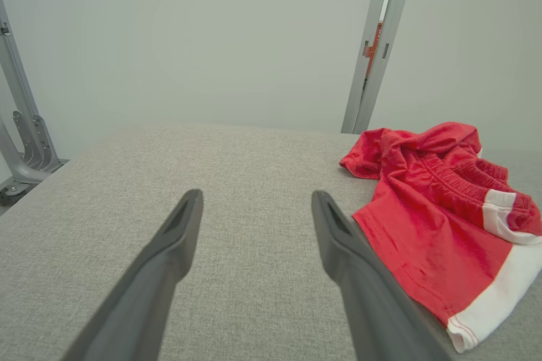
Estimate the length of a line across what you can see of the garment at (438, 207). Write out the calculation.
Real span ≈ 21.8 cm
Edges: (376, 130), (516, 304)
Span in pixels = √((516 − 376)² + (304 − 130)²) = 223 px
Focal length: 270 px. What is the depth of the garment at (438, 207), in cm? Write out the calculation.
Depth = focal length × real span / span in pixels = 270 × 21.8 / 223 = 26.4 cm
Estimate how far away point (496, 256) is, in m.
0.23
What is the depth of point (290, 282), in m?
0.23
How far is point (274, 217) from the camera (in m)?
0.28
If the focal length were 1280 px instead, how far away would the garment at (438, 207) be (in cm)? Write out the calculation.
Depth = focal length × real span / span in pixels = 1280 × 21.8 / 223 = 125.1 cm
